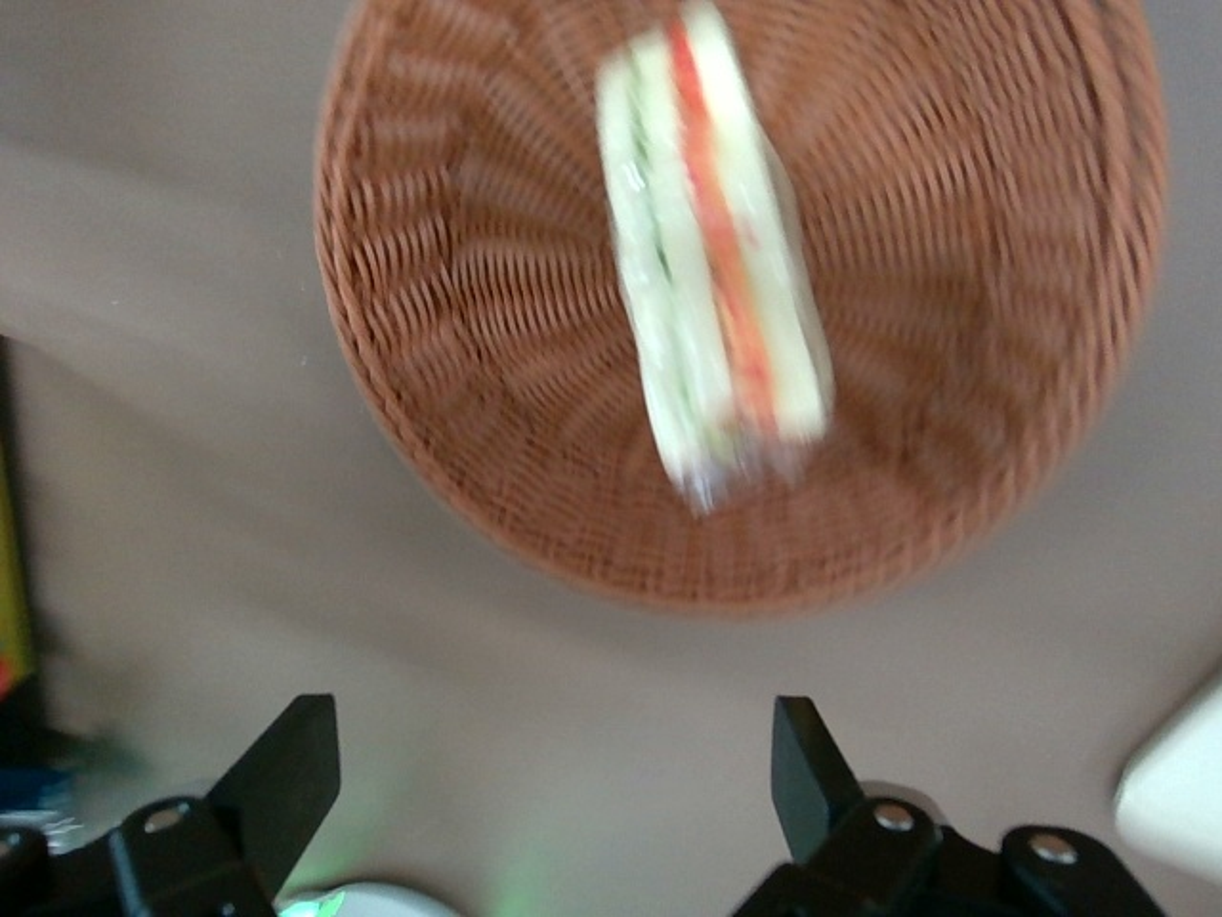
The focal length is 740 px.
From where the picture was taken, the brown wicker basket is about 271 mm away.
